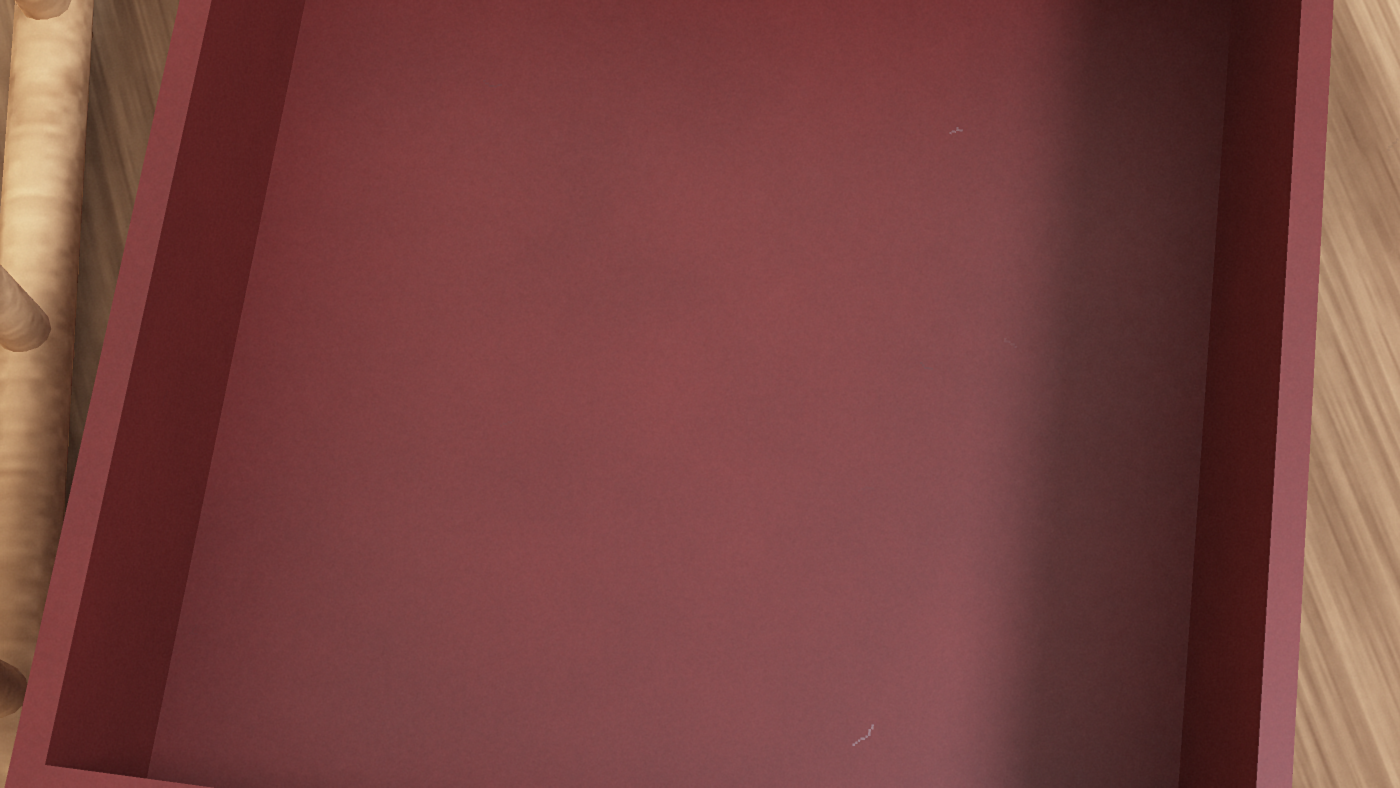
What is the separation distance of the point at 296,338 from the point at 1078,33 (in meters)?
0.123

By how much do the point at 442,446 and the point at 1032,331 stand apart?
0.279ft

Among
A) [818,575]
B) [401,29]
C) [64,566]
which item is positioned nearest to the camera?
[64,566]

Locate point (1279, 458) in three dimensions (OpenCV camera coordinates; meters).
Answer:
(0.069, 0.008, 0.253)

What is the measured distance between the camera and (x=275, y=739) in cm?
28.7

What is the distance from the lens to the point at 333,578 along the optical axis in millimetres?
294

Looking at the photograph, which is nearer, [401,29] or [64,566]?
[64,566]

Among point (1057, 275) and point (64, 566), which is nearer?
point (64, 566)

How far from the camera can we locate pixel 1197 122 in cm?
31.3

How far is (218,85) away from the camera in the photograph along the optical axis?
0.279 meters

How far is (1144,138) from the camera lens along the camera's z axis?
0.312 meters

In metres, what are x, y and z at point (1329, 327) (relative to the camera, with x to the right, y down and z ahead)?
(0.090, -0.010, 0.307)

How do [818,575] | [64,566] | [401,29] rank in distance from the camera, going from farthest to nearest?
1. [401,29]
2. [818,575]
3. [64,566]

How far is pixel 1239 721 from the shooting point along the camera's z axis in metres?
0.255

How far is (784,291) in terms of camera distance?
1.002ft

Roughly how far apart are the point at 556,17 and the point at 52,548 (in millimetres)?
106

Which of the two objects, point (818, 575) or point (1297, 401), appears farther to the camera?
point (818, 575)

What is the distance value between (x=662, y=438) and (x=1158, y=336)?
72 millimetres

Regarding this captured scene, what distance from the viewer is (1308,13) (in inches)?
10.62

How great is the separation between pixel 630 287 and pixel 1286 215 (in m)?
0.093

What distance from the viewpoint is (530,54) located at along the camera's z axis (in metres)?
0.316

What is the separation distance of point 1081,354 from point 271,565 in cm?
11.7

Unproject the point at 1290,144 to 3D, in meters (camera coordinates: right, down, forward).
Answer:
(0.074, -0.031, 0.266)
